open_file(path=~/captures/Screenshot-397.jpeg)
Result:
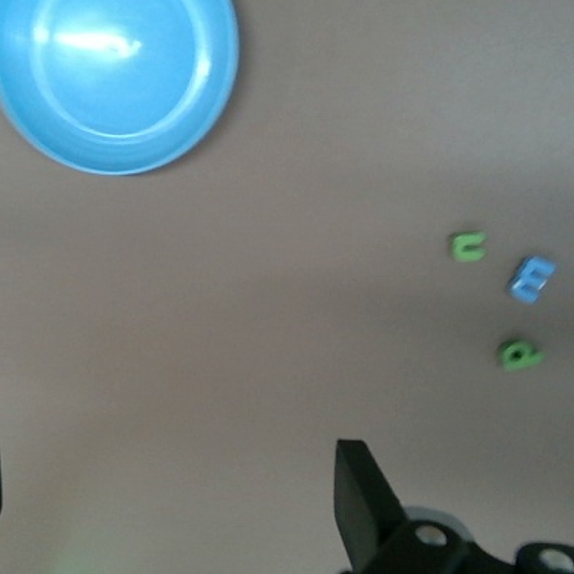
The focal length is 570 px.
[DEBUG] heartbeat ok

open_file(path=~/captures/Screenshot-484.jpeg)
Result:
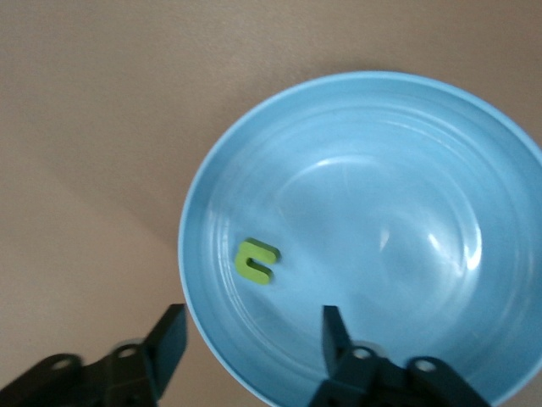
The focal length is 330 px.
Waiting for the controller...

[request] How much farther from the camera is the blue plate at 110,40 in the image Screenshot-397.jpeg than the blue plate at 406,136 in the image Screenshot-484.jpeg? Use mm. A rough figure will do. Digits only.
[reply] 295
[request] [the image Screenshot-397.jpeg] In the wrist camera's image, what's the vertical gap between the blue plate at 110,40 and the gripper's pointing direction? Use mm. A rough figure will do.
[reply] 211 up
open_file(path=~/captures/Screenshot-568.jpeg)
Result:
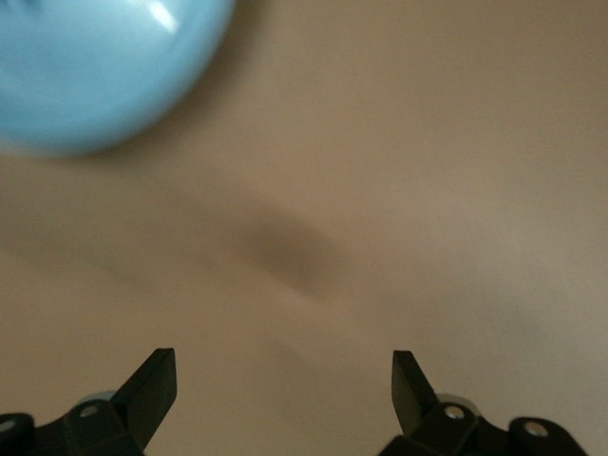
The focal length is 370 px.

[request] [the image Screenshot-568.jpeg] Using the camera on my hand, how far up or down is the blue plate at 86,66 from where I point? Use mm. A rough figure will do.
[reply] 143 up
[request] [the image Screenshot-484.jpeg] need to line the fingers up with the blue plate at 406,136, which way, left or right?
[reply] right
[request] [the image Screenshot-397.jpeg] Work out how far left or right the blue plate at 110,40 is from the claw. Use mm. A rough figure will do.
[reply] 65 left
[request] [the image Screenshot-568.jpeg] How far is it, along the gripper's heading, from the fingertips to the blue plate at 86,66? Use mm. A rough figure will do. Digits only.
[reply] 32
